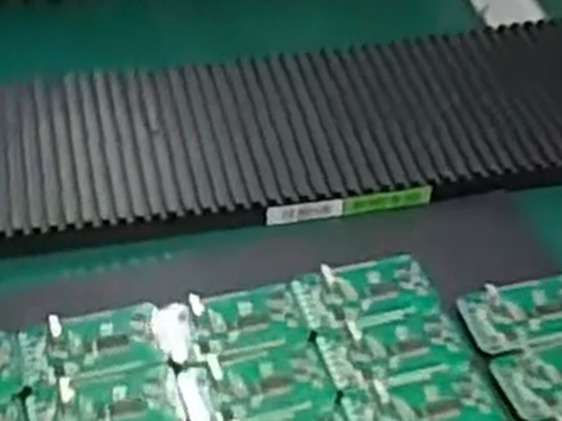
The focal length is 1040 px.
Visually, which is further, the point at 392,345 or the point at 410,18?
the point at 410,18

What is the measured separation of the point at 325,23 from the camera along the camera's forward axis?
789mm

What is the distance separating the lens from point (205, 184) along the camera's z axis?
619 millimetres

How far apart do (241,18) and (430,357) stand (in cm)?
35.0

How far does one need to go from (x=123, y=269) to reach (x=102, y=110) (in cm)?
12.2

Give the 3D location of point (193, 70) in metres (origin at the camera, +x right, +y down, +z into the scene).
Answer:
(-0.058, -0.092, 0.698)

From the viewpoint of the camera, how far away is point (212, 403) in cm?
51.2

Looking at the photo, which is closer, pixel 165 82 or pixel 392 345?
pixel 392 345

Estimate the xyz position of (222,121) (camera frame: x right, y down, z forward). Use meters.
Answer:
(-0.037, -0.055, 0.662)

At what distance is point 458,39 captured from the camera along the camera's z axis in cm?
74.2

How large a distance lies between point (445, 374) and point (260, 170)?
0.18 m

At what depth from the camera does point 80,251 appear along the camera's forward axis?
591mm

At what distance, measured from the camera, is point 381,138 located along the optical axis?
657 millimetres

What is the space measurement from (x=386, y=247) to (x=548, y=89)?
17.7cm

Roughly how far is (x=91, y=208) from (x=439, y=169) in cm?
21.1

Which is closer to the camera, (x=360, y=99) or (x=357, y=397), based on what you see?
(x=357, y=397)

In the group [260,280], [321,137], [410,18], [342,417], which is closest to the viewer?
[342,417]

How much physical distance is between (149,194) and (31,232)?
2.83 inches

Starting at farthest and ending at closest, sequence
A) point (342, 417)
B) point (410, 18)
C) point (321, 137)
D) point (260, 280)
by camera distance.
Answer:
point (410, 18), point (321, 137), point (260, 280), point (342, 417)

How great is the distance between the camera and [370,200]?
0.63m

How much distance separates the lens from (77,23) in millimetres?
788

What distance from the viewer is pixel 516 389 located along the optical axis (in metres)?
0.52

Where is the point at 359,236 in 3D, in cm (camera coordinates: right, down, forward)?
(4.6, 1.5, 61.4)
